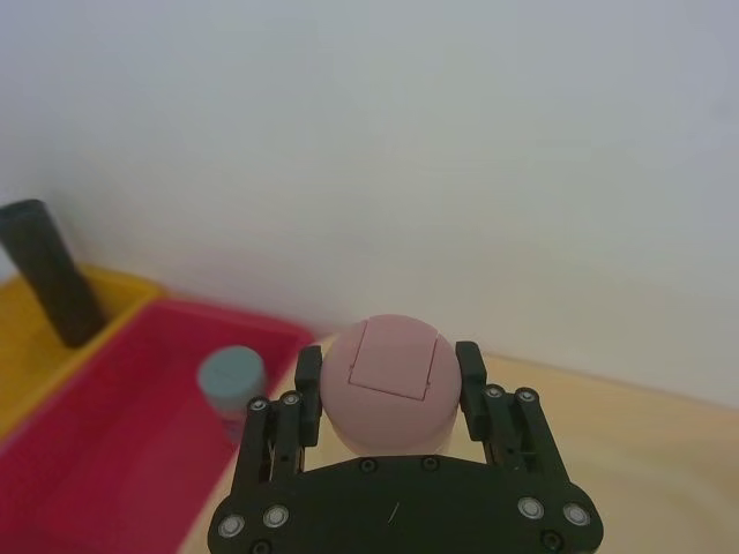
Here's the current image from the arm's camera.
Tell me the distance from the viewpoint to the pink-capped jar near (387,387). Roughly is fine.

15 centimeters

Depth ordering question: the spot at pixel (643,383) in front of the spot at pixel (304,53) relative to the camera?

no

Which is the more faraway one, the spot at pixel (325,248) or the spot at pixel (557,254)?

the spot at pixel (325,248)

